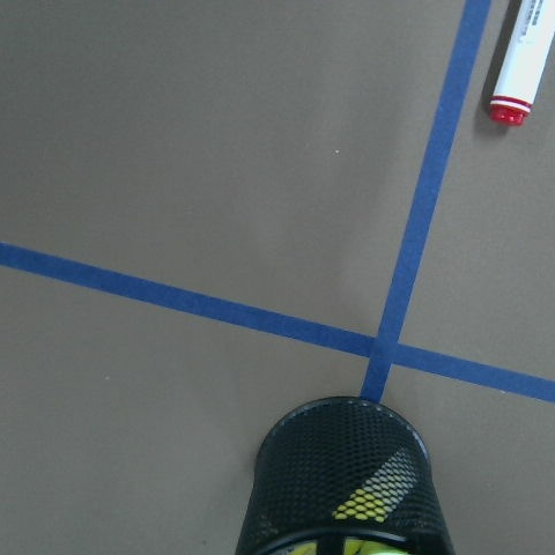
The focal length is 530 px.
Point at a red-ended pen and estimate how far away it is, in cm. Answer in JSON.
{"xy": [510, 91], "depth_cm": 20.7}
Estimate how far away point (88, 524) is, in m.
0.257
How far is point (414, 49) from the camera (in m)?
0.214
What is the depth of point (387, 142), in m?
0.221
